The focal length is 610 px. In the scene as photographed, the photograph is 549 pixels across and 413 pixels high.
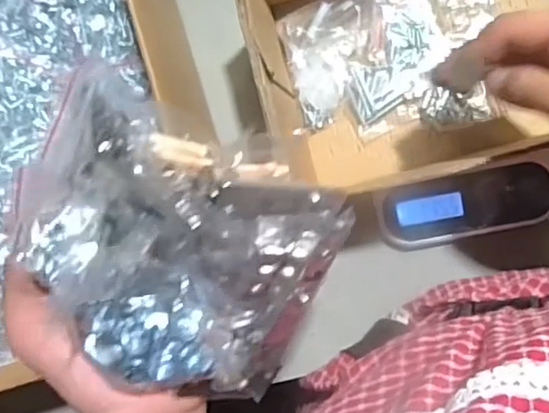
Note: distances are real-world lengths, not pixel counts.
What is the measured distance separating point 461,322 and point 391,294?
0.159m

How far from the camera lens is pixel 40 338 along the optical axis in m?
0.322

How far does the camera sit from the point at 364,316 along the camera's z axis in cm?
50.2

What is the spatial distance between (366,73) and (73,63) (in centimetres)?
22.2

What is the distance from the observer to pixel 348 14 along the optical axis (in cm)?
43.9

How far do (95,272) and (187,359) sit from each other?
0.189ft

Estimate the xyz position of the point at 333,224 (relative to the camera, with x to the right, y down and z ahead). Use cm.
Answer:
(3.1, 0.9, 30.6)

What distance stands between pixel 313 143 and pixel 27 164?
0.202m

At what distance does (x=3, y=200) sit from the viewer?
465 mm

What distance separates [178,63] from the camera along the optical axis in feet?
1.499

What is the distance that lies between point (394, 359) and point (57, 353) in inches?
6.58

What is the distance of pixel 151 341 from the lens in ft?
1.011

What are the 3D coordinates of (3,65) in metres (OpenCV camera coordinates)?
(-0.197, -0.108, 0.493)

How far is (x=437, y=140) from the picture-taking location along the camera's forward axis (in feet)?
1.429

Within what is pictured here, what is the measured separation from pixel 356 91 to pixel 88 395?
0.847 feet

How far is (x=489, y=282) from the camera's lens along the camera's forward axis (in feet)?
1.324

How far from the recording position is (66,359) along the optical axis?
1.045 feet

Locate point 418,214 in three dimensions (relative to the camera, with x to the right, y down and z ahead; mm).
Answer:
(115, 6, 467)
